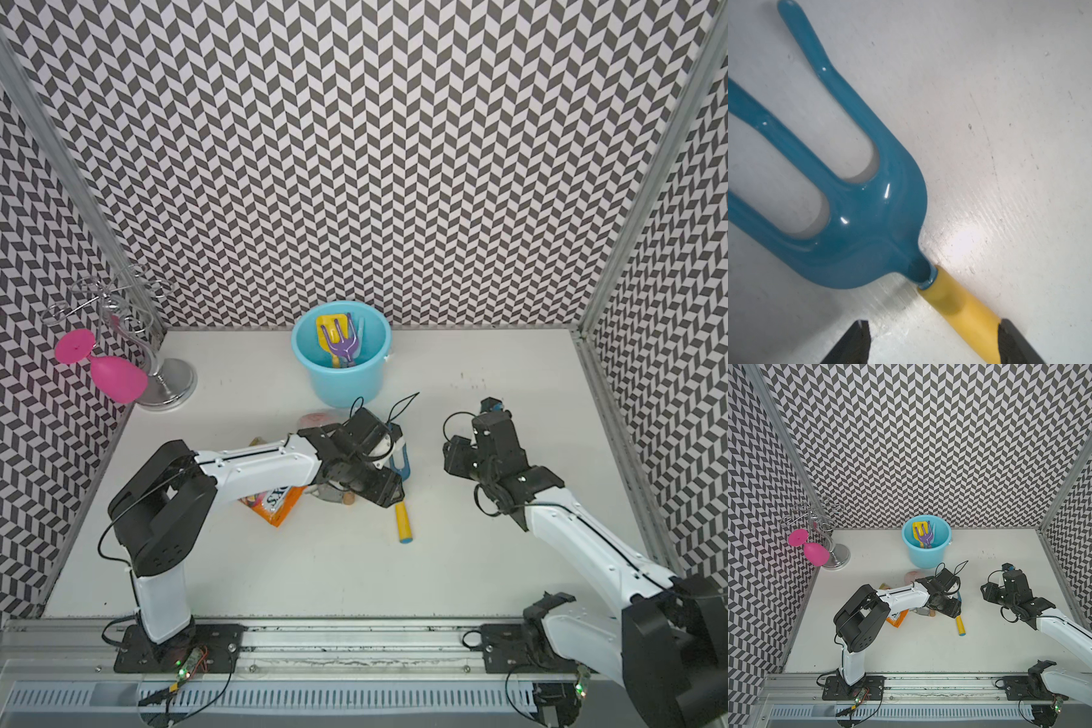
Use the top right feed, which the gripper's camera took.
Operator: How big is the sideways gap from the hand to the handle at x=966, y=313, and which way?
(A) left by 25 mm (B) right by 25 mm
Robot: (B) right by 25 mm
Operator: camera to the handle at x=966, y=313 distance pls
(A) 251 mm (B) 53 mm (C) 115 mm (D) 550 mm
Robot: (C) 115 mm
